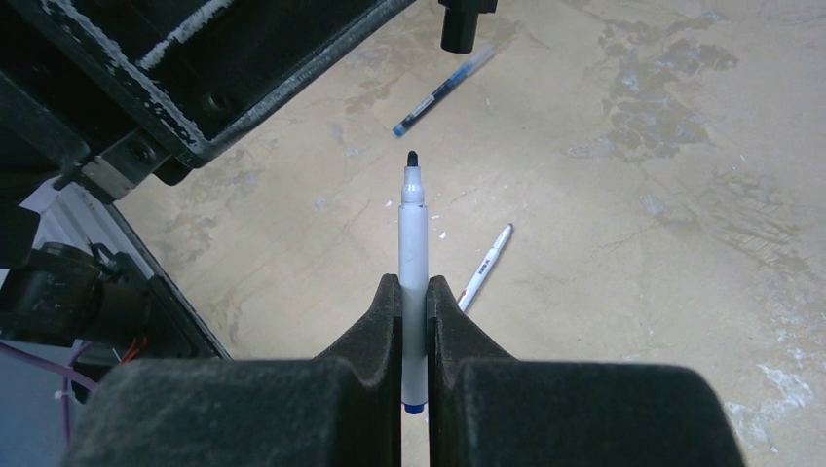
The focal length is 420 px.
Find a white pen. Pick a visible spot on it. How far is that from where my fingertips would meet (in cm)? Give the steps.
Where the fingertips would meet: at (416, 284), depth ~ 15.0 cm
White pen: at (414, 276), depth ~ 12.7 cm
Ahead = object depth - fingertip depth = 12.7 - 15.0 = -2.3 cm
Right of the fingertips ~ 0.0 cm
Down from the fingertips ~ -0.5 cm
Straight-line distance = sqrt(ahead**2 + right**2 + down**2) = sqrt((-2.3)**2 + 0.0**2 + (-0.5)**2) = 2.4 cm
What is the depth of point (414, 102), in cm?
47.9
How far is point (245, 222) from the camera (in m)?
0.49
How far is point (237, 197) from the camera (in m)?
0.51
